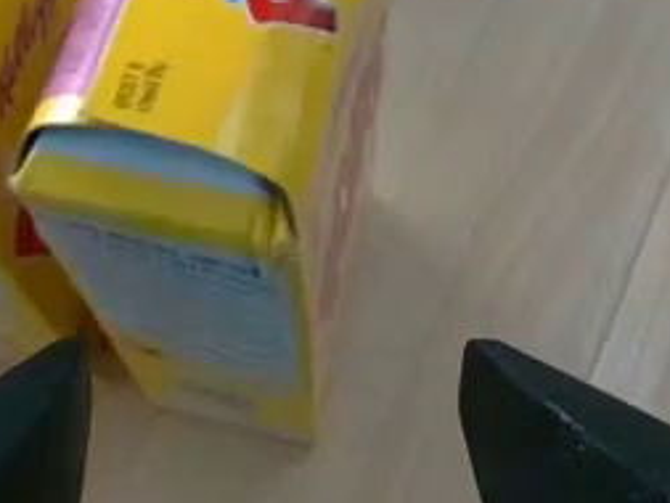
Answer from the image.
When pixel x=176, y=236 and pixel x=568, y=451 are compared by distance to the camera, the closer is pixel x=568, y=451.
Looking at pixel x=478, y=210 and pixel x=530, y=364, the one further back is pixel x=478, y=210.
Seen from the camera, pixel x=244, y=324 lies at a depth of 132 millimetres.
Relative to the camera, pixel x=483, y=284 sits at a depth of 229 millimetres.
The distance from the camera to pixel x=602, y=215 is 238 millimetres.
